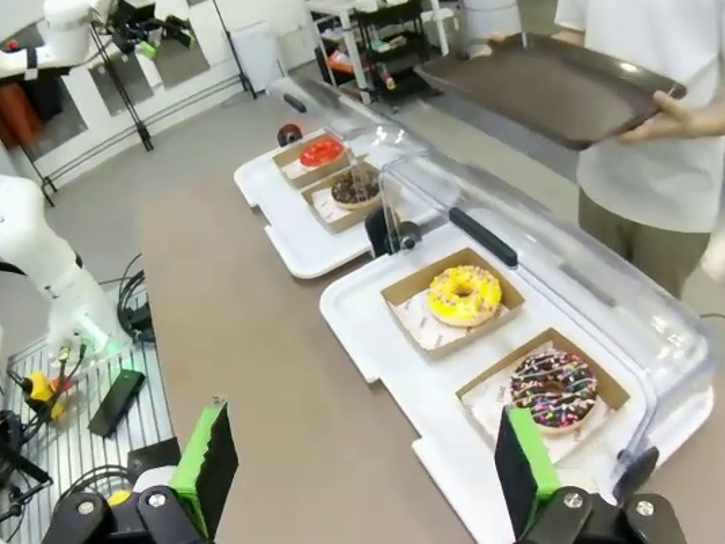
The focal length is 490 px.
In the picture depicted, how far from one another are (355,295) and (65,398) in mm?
690

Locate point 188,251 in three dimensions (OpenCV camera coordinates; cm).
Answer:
(-33.4, -4.2, 90.5)

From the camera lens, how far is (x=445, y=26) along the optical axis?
320.9 centimetres

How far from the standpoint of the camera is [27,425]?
812mm

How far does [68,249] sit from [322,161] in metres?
0.555

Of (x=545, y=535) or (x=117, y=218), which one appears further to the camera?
(x=117, y=218)

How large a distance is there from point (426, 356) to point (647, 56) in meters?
0.580

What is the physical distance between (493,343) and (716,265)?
159.8 centimetres

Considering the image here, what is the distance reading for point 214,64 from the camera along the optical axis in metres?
3.977

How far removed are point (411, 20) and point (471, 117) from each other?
0.860 meters

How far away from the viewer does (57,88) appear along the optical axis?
3389mm

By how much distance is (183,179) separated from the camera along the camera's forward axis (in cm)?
316.9

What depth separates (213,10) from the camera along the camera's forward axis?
3689 mm

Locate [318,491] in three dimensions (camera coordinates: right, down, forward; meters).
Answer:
(-0.047, 0.239, 0.497)

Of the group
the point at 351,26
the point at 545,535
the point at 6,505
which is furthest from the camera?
the point at 351,26

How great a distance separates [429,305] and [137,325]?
67.1 centimetres

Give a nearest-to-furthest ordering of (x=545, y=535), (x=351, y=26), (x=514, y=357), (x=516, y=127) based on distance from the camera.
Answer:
(x=545, y=535) → (x=514, y=357) → (x=516, y=127) → (x=351, y=26)

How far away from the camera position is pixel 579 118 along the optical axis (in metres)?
0.598

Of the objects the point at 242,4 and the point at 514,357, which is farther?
the point at 242,4

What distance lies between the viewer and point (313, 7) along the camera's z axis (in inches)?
122.93

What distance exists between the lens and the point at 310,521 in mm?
473

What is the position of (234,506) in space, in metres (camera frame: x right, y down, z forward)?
(-0.144, 0.267, 0.502)

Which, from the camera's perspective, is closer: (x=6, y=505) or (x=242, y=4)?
(x=6, y=505)
